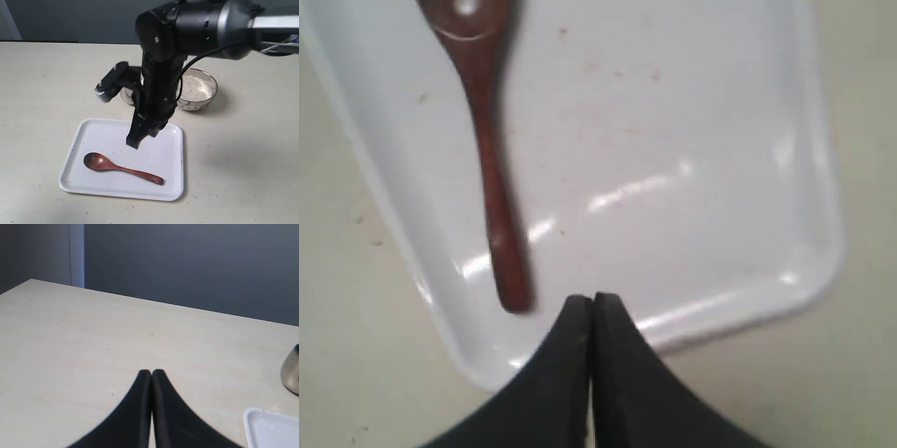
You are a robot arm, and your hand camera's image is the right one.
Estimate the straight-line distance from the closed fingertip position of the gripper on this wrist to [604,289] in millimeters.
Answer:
109

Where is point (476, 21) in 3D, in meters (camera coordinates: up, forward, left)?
(0.075, 0.190, 0.049)

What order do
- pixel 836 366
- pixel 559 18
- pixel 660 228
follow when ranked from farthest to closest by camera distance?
pixel 836 366
pixel 660 228
pixel 559 18

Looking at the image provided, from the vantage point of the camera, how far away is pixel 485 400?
0.242m

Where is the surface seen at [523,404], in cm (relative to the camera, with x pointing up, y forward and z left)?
(-3.0, 7.0, 1.1)

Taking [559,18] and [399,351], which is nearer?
[559,18]

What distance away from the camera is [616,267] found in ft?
0.738

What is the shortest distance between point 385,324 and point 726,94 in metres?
0.196

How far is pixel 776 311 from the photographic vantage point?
0.237 meters

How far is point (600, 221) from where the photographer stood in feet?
0.716

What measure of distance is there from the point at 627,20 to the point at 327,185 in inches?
6.00

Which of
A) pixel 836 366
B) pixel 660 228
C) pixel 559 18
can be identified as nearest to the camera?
pixel 559 18

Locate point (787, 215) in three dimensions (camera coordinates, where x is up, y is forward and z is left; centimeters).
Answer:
(-0.5, 21.9, -9.0)

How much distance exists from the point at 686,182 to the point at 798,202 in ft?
0.178

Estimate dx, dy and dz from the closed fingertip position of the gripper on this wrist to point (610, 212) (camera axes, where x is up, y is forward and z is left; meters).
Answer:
(0.028, 0.097, -0.007)

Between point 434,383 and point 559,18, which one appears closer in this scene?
point 559,18

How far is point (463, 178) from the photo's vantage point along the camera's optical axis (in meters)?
0.211

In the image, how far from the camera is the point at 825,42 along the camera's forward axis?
0.203 meters

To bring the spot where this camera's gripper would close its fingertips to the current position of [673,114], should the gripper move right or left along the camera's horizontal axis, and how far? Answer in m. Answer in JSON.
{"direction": "right", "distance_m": 0.035}

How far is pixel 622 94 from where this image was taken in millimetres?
202

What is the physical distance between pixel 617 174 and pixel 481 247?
7.4cm

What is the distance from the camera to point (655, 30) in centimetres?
19.4

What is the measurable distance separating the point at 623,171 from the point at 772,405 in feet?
0.524

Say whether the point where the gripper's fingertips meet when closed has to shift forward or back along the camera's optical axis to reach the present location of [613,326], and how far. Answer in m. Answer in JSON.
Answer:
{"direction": "back", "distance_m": 0.024}

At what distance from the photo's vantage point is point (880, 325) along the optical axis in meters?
0.248

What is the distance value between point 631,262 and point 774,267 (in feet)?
0.230
